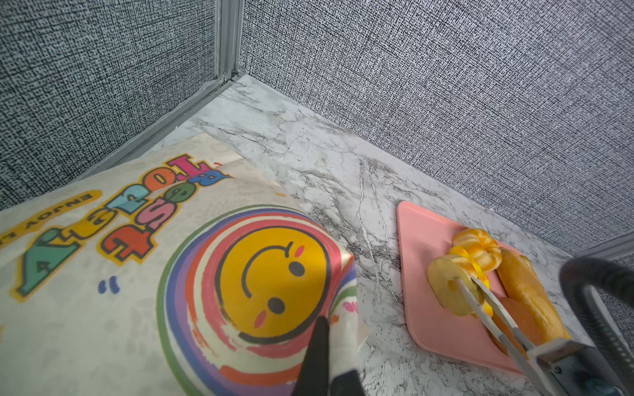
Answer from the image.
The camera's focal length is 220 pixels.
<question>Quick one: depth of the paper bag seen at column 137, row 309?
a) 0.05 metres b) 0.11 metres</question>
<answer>b</answer>
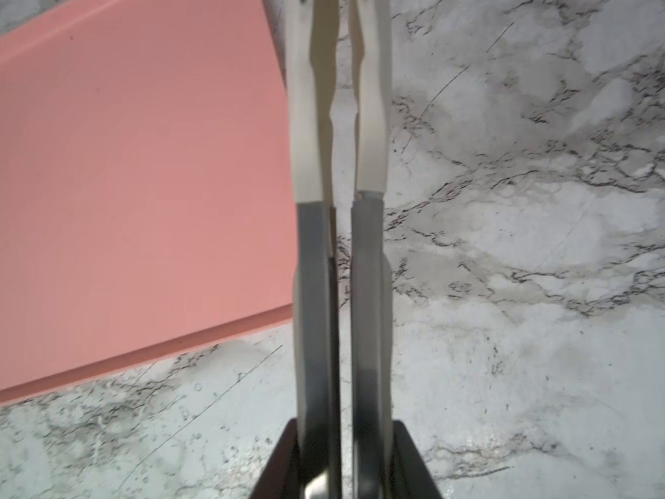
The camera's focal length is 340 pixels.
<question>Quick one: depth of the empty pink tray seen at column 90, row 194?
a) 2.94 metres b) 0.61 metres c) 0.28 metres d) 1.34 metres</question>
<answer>c</answer>
